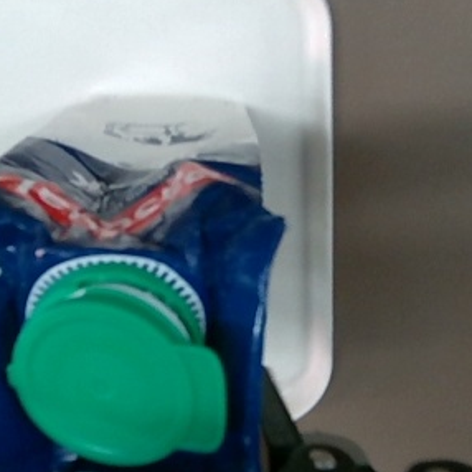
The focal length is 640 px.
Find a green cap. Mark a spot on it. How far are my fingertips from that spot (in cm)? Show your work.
Where the fingertips would meet: at (127, 397), depth ~ 16.4 cm
Green cap: at (111, 372), depth ~ 9.6 cm
Ahead = object depth - fingertip depth = 9.6 - 16.4 = -6.8 cm
Right of the fingertips ~ 0.2 cm
Down from the fingertips ~ -2.8 cm
Total distance = sqrt(ahead**2 + right**2 + down**2) = sqrt((-6.8)**2 + 0.2**2 + (-2.8)**2) = 7.4 cm
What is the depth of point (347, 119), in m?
0.288
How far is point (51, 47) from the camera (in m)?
0.286
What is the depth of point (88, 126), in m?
0.281
